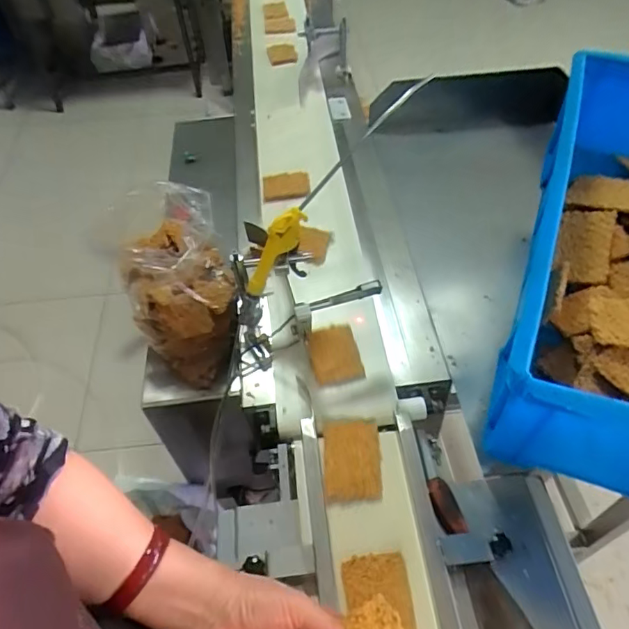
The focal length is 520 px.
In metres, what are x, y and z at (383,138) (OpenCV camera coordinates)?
(0.149, -0.381, 1.128)

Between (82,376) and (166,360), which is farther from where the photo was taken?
(82,376)

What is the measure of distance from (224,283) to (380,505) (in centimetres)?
40.6

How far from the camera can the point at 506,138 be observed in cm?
122.1

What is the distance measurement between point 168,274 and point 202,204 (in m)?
0.118

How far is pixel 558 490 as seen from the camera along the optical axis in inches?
42.12

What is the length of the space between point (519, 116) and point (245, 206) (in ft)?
2.171

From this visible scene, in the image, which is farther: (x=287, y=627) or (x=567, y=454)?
(x=567, y=454)

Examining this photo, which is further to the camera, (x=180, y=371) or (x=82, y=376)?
(x=82, y=376)

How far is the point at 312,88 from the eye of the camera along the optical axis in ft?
4.082

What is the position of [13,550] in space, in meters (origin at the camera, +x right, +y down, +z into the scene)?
(-0.120, 0.094, 0.207)

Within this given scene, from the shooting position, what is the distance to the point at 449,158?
1235mm

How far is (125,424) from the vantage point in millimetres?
1642

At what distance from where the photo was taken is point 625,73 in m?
0.763

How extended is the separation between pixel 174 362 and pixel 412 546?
453 mm

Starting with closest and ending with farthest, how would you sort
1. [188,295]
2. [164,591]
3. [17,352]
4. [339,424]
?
1. [164,591]
2. [339,424]
3. [188,295]
4. [17,352]

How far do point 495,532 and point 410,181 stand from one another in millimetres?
909

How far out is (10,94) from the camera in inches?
78.15

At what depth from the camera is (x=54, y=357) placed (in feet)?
5.507

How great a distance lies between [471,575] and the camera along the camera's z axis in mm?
562

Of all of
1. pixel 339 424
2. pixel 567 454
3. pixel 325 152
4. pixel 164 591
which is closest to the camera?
pixel 164 591

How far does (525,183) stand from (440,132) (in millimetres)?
256

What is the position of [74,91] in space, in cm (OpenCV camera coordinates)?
(-79.3, -73.6, 171.4)
